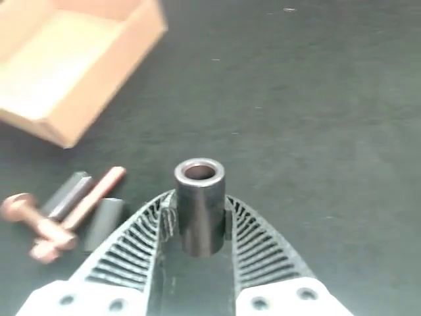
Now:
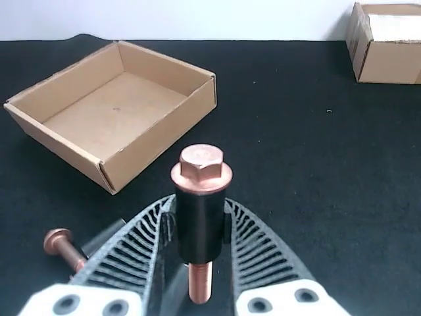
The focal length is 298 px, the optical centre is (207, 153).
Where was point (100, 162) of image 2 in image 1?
[38, 117]
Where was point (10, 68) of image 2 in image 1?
out of view
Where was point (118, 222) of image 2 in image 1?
[75, 175]
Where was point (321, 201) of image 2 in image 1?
[285, 112]
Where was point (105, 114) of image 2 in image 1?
[43, 62]
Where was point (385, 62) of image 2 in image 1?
out of view
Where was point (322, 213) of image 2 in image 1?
[287, 124]
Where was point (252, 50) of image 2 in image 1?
out of view
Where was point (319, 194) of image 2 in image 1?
[283, 105]
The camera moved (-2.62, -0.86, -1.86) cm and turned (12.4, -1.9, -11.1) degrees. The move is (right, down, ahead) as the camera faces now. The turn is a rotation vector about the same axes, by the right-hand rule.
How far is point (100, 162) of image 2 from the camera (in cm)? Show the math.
Match in image 1: (38, 117)
Lens distortion: small
Without the rotation = (38, 117) rotated by (-12.4, 1.9, 11.1) degrees = (57, 151)
Shift in x = 57 − 100 = -43 px
Pixels from centre = 57 − 207 = -150 px
Depth = (focal length × move right − pixels from centre × move ahead) ÷ shift = (298 × (-2.62) − (-150) × (-1.86)) ÷ (-43) = (-780.76 − 279) ÷ (-43) = -1059.76 ÷ (-43) = 24.6 cm
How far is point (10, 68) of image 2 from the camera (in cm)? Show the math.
Match in image 1: out of view, so can't triangulate
Estimated depth ≈ 45.4 cm
